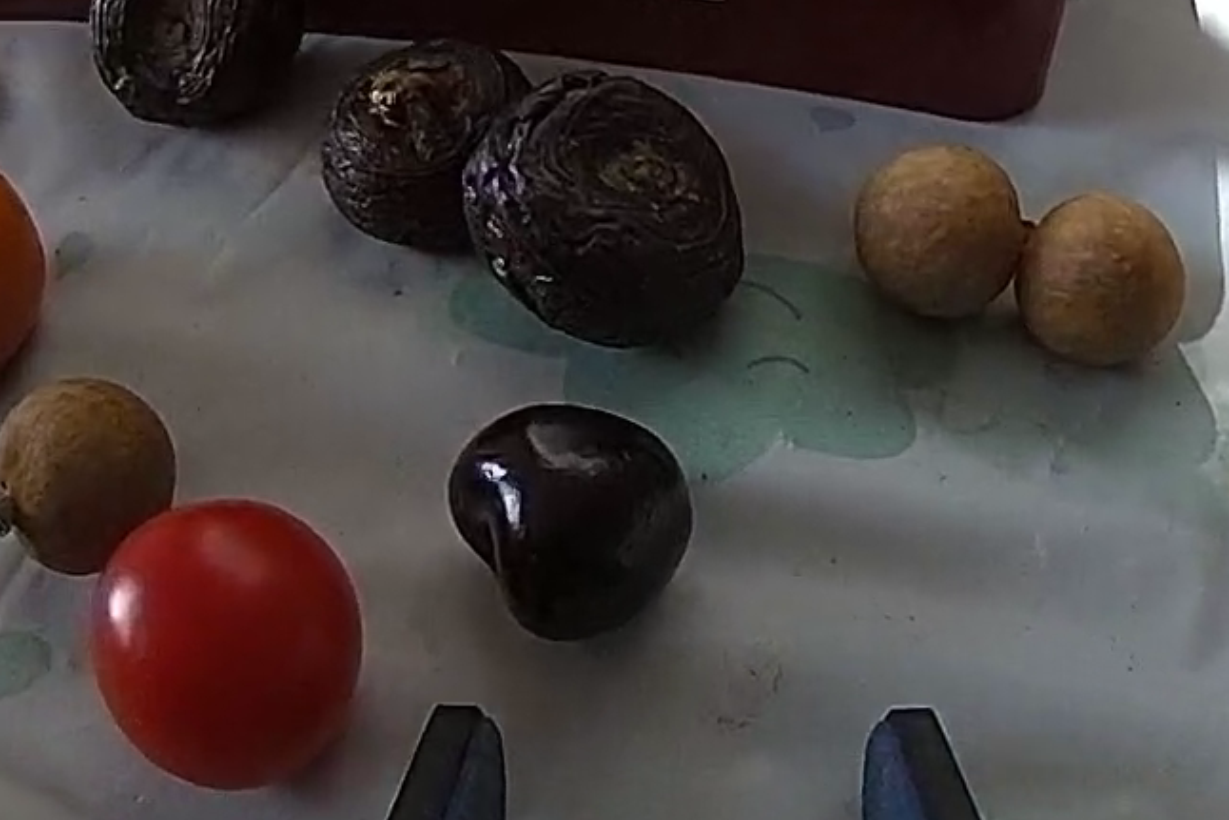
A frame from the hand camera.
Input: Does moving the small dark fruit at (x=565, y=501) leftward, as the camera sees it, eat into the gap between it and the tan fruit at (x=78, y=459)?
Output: yes
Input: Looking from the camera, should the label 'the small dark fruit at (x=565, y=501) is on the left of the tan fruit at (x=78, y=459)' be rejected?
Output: yes
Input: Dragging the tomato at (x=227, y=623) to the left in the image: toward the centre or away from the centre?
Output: away from the centre
